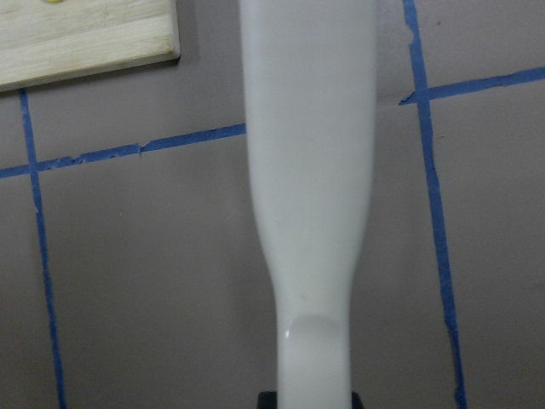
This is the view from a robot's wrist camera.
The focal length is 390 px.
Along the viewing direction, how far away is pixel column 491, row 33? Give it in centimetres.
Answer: 32.5 centimeters
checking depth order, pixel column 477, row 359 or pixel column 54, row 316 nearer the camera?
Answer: Pixel column 477, row 359
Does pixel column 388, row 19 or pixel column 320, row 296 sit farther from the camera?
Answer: Pixel column 388, row 19
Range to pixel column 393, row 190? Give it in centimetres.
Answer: 34.5 centimeters
